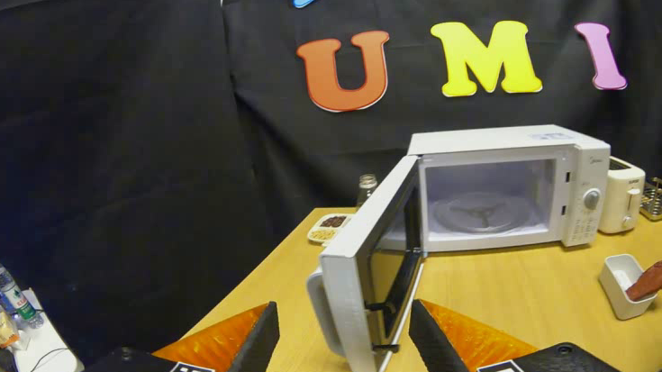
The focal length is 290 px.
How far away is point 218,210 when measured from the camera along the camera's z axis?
89.8 cm

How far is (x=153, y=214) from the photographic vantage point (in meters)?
0.743

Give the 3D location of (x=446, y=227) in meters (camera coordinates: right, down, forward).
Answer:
(0.247, 0.103, 0.579)

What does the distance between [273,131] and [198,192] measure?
0.338 m

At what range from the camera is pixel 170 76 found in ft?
2.370

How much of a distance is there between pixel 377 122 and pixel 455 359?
849 millimetres

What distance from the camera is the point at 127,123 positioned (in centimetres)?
65.4

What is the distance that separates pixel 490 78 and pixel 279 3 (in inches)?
30.47

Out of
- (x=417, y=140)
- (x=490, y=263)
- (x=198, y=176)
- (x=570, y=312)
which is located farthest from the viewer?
(x=198, y=176)

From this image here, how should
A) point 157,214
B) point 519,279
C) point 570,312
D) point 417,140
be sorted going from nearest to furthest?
point 570,312, point 519,279, point 417,140, point 157,214

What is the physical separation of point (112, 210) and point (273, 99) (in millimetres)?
650

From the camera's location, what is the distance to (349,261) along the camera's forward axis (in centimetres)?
20.7

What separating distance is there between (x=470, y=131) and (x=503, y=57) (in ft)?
1.222

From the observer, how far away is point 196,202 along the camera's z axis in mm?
842

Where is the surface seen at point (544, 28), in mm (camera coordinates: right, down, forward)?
(698, -596, 617)

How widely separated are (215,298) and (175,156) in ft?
1.869

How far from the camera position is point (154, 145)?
28.58 inches

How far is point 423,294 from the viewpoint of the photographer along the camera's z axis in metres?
0.438

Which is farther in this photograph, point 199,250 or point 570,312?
point 199,250

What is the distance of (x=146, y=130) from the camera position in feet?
2.301

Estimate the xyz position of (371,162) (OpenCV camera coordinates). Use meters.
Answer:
(0.129, -0.085, 0.907)

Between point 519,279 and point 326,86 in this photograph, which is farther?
point 326,86
